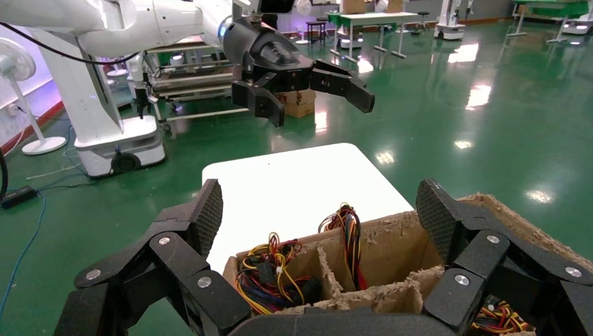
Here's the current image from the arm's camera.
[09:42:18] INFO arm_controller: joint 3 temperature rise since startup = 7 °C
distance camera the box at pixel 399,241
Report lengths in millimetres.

455mm

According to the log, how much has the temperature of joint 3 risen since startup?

Joint 3 has warmed by 7 °C since startup.

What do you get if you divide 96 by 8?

It's 12.

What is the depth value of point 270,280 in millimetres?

335mm

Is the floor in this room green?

Yes, it's green.

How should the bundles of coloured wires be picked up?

Grip each bundle gently around its middle and lift slowly so the wires don't snag or pull loose.

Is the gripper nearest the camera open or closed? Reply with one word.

Open

